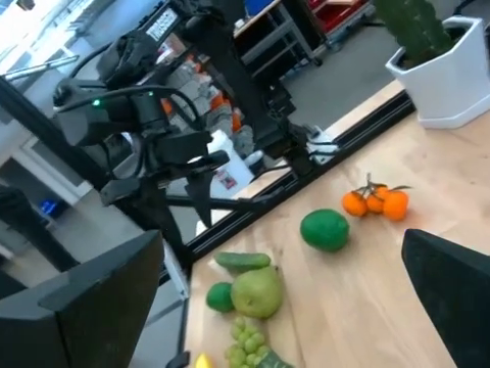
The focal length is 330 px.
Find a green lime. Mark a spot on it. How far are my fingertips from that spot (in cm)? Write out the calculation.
Where the fingertips would meet: pixel (282, 242), depth ≈ 10.9 cm
Green lime: pixel (325, 224), depth ≈ 51.9 cm
Ahead = object depth − fingertip depth = 51.9 − 10.9 = 41.0 cm
Right of the fingertips ≈ 10.7 cm
Down from the fingertips ≈ 4.1 cm
Distance = √(ahead² + right² + down²) = √(41.0² + 10.7² + 4.1²) = 42.6 cm
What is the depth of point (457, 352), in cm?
8.2
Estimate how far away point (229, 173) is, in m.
2.54
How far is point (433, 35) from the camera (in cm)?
51.1
